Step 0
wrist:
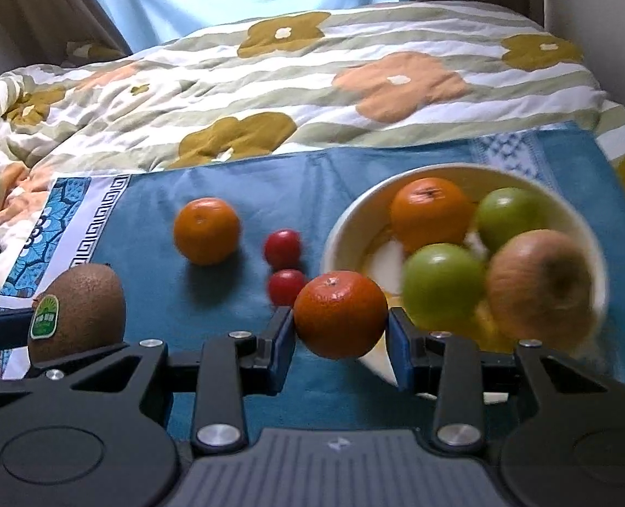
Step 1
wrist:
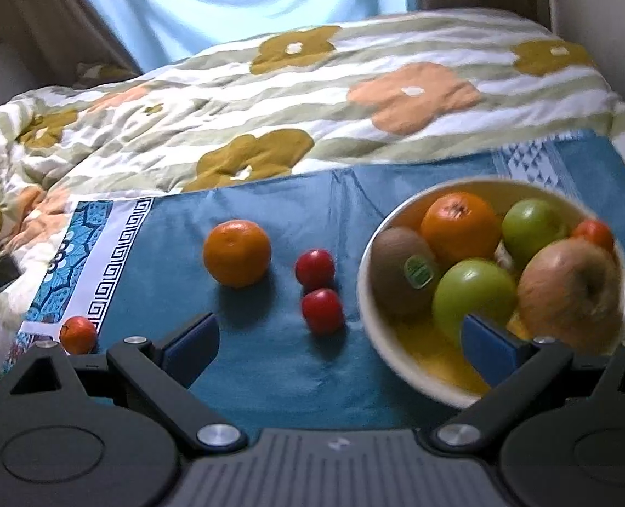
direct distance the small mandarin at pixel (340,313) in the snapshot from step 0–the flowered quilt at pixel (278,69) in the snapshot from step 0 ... 96 centimetres
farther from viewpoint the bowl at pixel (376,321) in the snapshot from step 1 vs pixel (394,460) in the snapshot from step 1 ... the bowl at pixel (376,321) in the snapshot from step 1
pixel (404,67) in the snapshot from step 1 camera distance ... 90 centimetres
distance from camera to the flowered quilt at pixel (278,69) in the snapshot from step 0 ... 95 centimetres
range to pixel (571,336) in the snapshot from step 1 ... 20 centimetres
